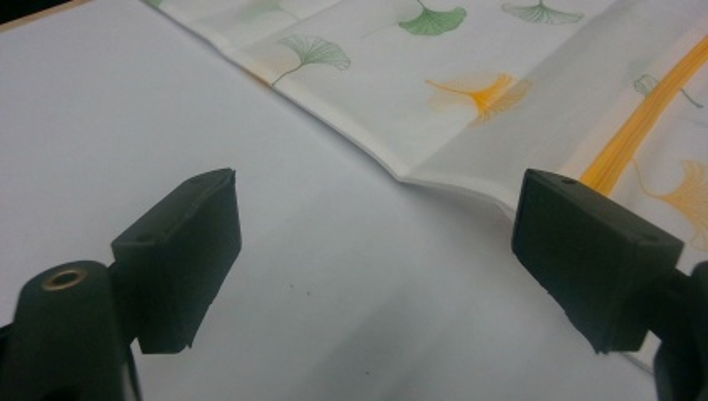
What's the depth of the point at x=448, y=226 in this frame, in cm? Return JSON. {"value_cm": 16.9}
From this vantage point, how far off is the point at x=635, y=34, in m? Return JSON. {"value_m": 0.249}
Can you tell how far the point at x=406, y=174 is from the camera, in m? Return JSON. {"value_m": 0.189}
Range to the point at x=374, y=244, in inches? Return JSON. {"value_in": 6.5}
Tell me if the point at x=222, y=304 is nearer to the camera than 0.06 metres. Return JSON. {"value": false}
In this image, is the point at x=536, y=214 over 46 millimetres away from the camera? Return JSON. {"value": true}
